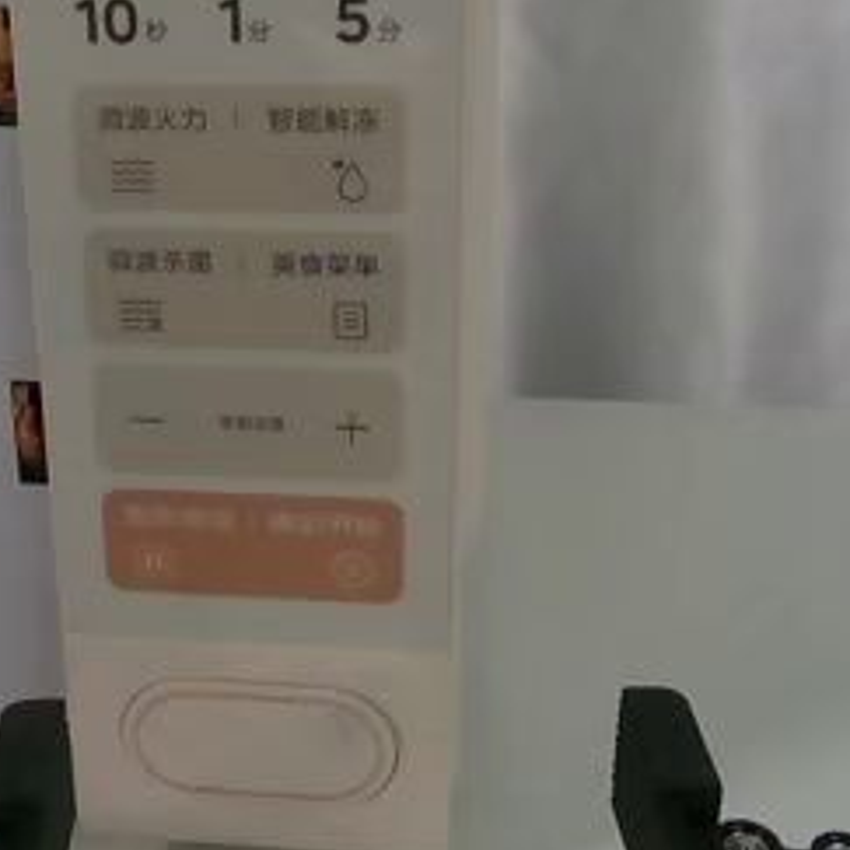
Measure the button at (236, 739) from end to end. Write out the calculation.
Physical size: about 5.7 cm
Opposite edges: (123, 735), (396, 746)
Size in the image = sqrt((396 - 123)^2 + (746 - 735)^2) = 273 px
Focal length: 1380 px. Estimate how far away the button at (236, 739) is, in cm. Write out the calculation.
Distance = focal length * physical size / size in the image = 1380 * 5.7 / 273 = 28.8 cm
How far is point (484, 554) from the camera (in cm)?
42.9
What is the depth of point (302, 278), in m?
0.248
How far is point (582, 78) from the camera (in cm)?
58.0
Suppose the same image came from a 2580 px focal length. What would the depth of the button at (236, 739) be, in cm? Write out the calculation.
Distance = focal length * physical size / size in the image = 2580 * 5.7 / 273 = 53.9 cm
